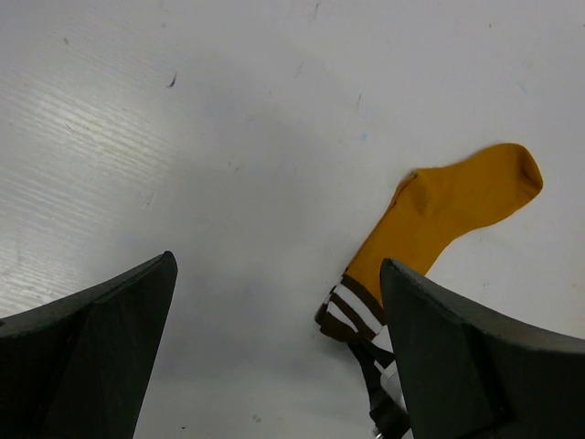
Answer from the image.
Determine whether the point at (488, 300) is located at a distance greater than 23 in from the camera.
no
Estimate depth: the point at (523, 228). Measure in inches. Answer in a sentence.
By my estimate, the point at (523, 228) is 17.6 in from the camera.
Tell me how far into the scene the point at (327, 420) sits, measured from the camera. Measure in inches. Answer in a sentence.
The estimated depth of the point at (327, 420) from the camera is 13.4 in.
